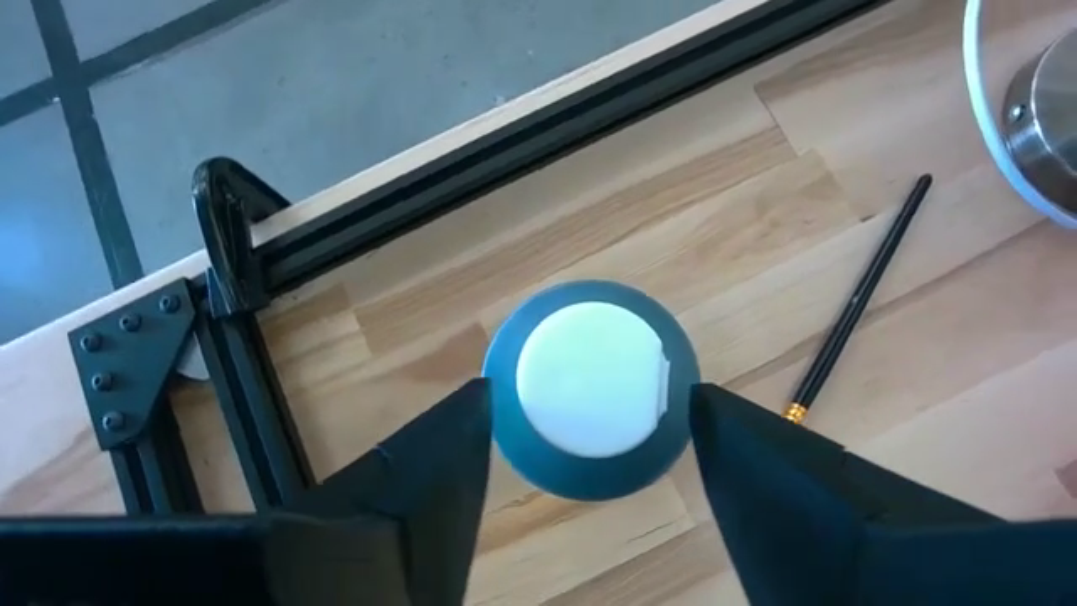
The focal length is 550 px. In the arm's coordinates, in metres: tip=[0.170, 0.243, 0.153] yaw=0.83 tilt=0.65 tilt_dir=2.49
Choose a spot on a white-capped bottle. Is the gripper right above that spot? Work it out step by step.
White-capped bottle: at (591, 389)
Where the gripper would land: (593, 403)
Gap right in the picture ≈ -0.001 m
Gap up in the picture ≈ 0.001 m
Picture right, in the arm's axes = (cos(yaw), sin(yaw)) = (cos(0.83), sin(0.83)) = (0.675, 0.738)
Picture up, in the arm's axes = (-sin(yaw), cos(yaw)) = (-0.738, 0.675)
Move = gap right * picture right + gap up * picture up = -0.001 * (0.675, 0.738) + 0.001 * (-0.738, 0.675) = (-0.001, 0.000) m
New position = tip + move = (0.170, 0.243) + (-0.001, 0.000) = (0.169, 0.243) m
Length of the move = sqrt((-0.001)^2 + 0.000^2) = 0.001 m
Lined up (within 0.02 m)? 0.001 < 0.02, so yes
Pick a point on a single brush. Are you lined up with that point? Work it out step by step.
Single brush: at (855, 303)
Where the gripper would land: (593, 403)
Gap right in the picture ≈ 0.124 m
Gap up in the picture ≈ 0.060 m
Picture right, in the arm's axes = (cos(yaw), sin(yaw)) = (cos(0.83), sin(0.83)) = (0.675, 0.738)
Picture up, in the arm's axes = (-sin(yaw), cos(yaw)) = (-0.738, 0.675)
Move = gap right * picture right + gap up * picture up = 0.124 * (0.675, 0.738) + 0.060 * (-0.738, 0.675) = (0.039, 0.132) m
New position = tip + move = (0.170, 0.243) + (0.039, 0.132) = (0.209, 0.375) m
Length of the move = sqrt(0.039^2 + 0.132^2) = 0.138 m
Lined up (within 0.02 m)? 0.138 >= 0.02, so no
